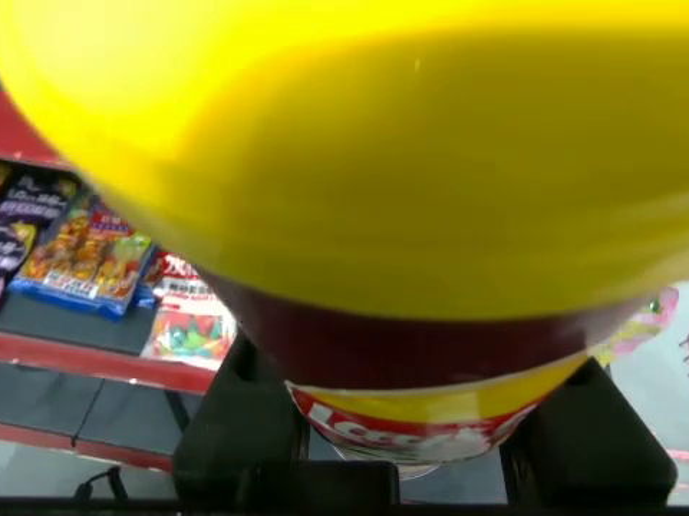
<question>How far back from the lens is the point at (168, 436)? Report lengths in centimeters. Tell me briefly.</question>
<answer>In camera coordinates, the point at (168, 436) has a depth of 94.2 cm.</answer>
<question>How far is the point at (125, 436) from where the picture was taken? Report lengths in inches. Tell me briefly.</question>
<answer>From where the picture was taken, the point at (125, 436) is about 36.9 in away.</answer>
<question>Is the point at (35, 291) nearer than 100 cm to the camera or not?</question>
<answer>Yep.</answer>
